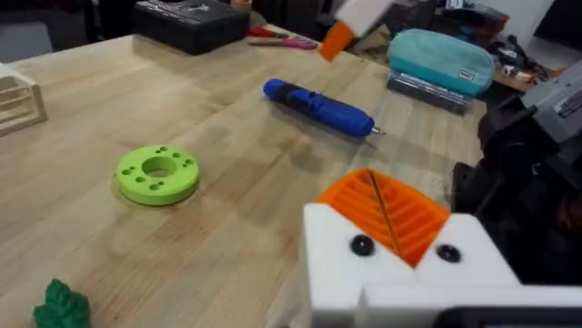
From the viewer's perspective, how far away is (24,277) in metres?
0.270

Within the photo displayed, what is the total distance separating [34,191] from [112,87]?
24.3 centimetres

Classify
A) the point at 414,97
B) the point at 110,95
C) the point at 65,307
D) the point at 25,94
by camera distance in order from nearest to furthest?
1. the point at 65,307
2. the point at 25,94
3. the point at 110,95
4. the point at 414,97

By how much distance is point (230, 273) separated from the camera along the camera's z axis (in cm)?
31.4

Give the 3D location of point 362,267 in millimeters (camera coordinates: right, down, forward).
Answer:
(23, 31, 102)

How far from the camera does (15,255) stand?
0.283 metres

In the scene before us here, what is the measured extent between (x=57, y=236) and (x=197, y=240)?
125 millimetres

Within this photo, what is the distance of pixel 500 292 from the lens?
8.5 centimetres

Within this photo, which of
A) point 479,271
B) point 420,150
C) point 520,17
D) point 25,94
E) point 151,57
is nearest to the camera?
point 479,271

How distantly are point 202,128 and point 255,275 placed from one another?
256mm

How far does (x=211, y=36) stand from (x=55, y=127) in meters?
0.396

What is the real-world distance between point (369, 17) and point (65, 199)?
37.2cm

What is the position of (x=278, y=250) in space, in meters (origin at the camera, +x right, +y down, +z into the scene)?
(-0.010, 0.087, 0.348)

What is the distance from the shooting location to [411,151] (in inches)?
22.56

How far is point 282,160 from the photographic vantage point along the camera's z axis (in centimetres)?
47.4

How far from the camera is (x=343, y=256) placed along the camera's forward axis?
0.348 ft

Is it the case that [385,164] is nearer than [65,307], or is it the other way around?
[65,307]

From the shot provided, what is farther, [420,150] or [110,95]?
[420,150]

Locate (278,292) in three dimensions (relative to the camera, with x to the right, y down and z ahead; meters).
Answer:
(-0.009, 0.117, 0.310)

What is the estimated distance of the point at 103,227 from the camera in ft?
1.062

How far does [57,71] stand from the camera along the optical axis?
0.532 metres

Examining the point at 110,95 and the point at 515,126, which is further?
the point at 110,95
